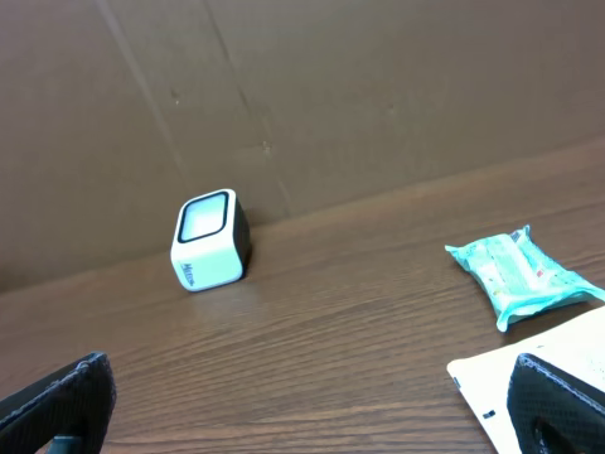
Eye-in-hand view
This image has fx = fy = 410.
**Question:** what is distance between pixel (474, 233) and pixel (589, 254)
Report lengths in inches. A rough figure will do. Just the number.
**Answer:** 4

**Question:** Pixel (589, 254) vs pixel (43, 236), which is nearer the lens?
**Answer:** pixel (589, 254)

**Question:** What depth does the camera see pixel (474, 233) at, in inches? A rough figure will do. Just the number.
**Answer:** 18

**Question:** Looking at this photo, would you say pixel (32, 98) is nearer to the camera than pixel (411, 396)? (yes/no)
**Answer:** No

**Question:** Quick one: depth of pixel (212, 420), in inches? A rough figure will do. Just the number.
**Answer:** 13

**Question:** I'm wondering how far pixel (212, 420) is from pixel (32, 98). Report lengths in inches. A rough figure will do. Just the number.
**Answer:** 23

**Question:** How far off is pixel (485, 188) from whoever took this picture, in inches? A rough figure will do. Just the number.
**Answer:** 21

